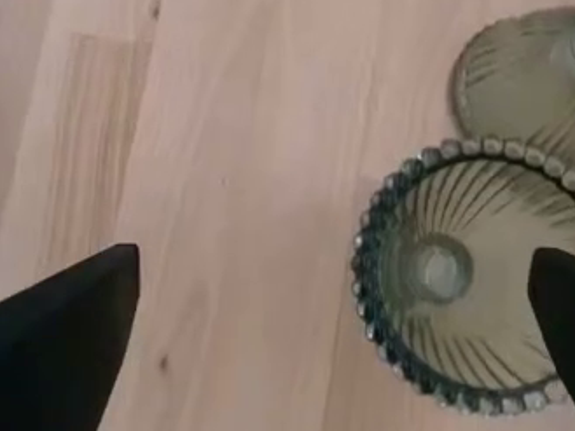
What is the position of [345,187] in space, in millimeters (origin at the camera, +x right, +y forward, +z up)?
(24, 232, 12)

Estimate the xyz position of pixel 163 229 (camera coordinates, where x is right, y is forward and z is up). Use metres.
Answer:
(-0.050, 0.230, -0.005)

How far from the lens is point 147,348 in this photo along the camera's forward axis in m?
0.226

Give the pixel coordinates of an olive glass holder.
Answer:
(486, 274)

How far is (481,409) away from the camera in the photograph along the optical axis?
0.138 meters

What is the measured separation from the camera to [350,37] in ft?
0.780

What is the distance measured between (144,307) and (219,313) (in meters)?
0.030

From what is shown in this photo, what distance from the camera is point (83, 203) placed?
0.756 ft

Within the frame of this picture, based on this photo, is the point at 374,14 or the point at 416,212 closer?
the point at 416,212

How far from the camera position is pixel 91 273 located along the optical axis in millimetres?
91

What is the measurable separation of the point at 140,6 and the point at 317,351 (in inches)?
6.40

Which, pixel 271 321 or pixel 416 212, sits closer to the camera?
pixel 416 212

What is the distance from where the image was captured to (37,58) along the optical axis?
0.236 m

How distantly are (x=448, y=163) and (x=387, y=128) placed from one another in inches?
3.62

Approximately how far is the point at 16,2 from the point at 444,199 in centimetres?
20.1

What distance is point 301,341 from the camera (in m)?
0.227

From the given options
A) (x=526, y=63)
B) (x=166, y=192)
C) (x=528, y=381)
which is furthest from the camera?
(x=166, y=192)

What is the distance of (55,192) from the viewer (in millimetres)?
231
